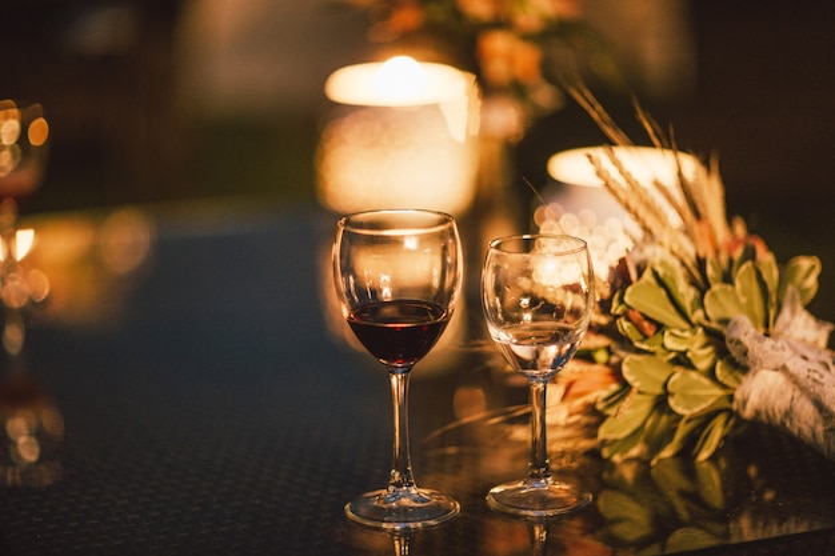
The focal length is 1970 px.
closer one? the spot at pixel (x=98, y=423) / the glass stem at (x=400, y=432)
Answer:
The glass stem at (x=400, y=432)
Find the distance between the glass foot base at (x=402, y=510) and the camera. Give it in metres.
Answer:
1.139 m
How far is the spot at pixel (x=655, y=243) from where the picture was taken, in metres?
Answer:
1.210 m
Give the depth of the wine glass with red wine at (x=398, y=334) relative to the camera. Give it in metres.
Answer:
1.131 m
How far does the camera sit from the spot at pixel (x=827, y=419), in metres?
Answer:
1.146 m
